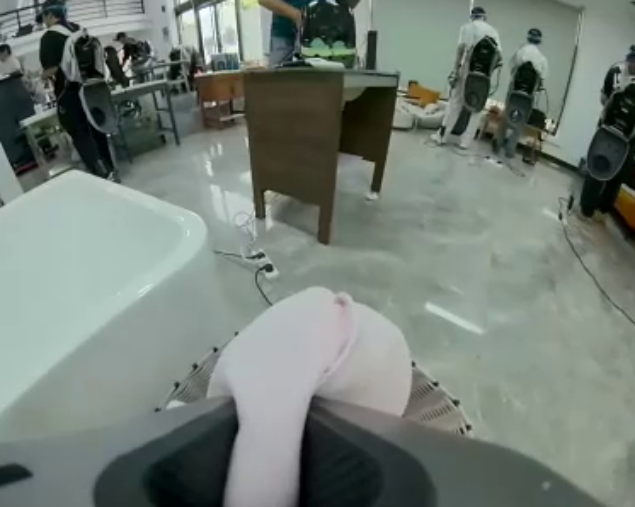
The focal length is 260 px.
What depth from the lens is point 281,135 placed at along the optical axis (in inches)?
41.78

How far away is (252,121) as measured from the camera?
1.09 m

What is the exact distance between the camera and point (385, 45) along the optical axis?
3.96m

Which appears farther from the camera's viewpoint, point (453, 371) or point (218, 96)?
point (218, 96)

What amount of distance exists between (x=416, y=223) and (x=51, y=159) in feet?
11.88

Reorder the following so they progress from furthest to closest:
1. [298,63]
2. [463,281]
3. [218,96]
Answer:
[218,96]
[463,281]
[298,63]

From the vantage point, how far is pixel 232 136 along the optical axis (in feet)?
9.68

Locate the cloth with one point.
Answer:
[308, 353]

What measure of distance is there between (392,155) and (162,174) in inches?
86.57

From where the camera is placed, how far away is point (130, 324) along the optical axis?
0.754 ft

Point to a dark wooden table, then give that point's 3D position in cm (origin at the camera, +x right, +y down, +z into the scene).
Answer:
(308, 126), at (-2.3, -50.6, 98.1)

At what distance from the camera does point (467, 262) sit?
1252 mm

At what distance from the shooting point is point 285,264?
3.791 feet

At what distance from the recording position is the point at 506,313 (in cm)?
100.1

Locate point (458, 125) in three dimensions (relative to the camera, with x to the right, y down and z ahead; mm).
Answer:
(1837, -1635, 3014)

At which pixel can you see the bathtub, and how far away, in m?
(38, 284), 0.492 m

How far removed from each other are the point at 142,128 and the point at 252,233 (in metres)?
2.51

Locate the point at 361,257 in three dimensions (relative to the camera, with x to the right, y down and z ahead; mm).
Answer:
(211, 20, 1229)

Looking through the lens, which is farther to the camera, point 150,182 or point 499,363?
point 150,182

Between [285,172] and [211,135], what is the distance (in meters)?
2.54
